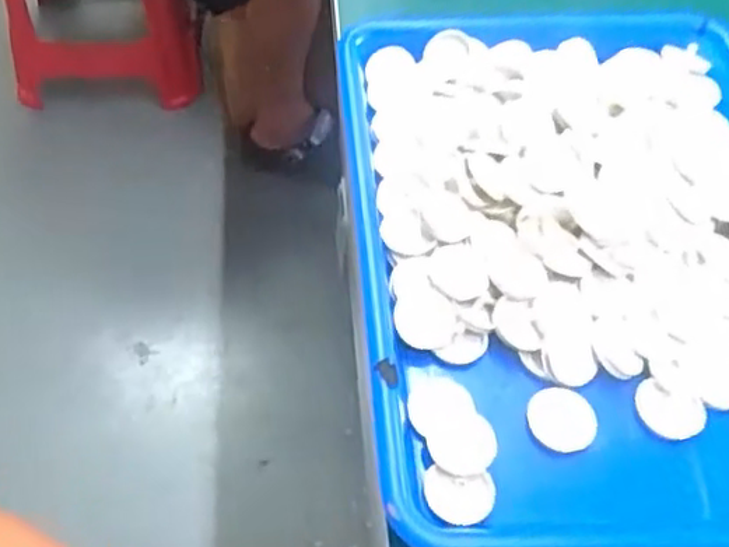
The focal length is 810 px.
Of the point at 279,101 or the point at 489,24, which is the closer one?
the point at 489,24

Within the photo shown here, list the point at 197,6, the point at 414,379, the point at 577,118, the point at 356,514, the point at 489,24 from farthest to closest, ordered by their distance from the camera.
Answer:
the point at 197,6, the point at 356,514, the point at 489,24, the point at 577,118, the point at 414,379

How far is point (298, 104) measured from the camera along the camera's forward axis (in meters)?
1.32

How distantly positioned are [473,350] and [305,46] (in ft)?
3.00

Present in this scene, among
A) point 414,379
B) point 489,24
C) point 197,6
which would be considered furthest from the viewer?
point 197,6

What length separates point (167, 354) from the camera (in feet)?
3.95

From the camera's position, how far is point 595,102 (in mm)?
503

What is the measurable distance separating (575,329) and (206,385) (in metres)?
0.83

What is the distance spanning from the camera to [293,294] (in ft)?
3.99

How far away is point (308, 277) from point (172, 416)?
0.29 metres

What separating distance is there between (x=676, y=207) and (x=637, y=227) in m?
0.03

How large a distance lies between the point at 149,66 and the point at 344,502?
0.83 m

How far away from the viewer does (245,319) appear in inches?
48.33

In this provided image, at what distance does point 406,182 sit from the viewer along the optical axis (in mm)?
473

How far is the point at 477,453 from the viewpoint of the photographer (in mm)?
402

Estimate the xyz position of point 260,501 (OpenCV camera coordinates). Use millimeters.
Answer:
(-144, 309, 1109)

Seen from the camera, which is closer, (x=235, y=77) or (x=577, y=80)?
(x=577, y=80)

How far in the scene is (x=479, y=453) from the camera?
0.40 meters

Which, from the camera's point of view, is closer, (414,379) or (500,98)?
(414,379)

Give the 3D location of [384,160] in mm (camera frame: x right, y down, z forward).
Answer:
(10, -68, 488)

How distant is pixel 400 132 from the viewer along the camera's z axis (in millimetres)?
498

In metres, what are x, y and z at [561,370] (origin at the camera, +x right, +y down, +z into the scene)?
(0.097, 0.048, 0.434)
